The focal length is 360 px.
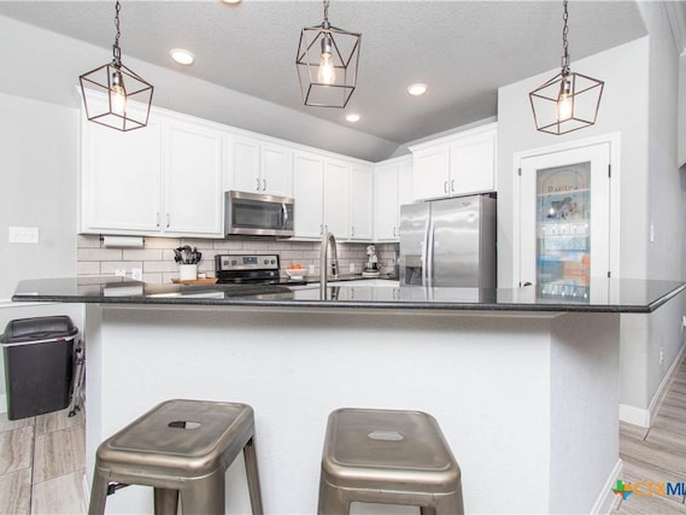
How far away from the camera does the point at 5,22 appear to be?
2.27 meters

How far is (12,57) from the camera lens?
8.10 feet

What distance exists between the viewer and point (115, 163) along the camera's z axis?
114 inches

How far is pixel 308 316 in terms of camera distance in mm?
1350

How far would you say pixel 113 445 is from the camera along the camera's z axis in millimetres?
906

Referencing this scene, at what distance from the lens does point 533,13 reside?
2.32 m

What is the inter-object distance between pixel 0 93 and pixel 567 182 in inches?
177

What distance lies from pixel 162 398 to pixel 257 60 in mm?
2546

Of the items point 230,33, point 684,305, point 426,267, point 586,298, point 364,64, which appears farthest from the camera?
point 684,305

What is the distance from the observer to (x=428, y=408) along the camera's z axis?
1292mm

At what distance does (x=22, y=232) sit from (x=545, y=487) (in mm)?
3715

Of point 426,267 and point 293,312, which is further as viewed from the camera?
point 426,267

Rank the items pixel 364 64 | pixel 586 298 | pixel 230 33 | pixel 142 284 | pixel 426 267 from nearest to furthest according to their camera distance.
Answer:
pixel 586 298
pixel 142 284
pixel 230 33
pixel 364 64
pixel 426 267

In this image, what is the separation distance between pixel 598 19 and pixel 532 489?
278 centimetres

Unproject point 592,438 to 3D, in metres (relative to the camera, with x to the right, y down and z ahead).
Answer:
(1.02, 0.74, 1.54)

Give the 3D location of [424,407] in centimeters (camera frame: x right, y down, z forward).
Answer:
(29, 53, 129)

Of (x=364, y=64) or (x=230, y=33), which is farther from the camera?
(x=364, y=64)

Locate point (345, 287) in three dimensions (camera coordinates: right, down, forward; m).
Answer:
(0.01, 0.13, 1.61)

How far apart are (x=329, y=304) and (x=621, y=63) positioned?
302 centimetres

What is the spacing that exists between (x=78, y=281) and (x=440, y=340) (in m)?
1.73

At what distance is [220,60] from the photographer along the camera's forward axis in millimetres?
2817

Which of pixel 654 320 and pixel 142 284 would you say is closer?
pixel 142 284

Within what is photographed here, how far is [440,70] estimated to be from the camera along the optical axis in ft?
9.87
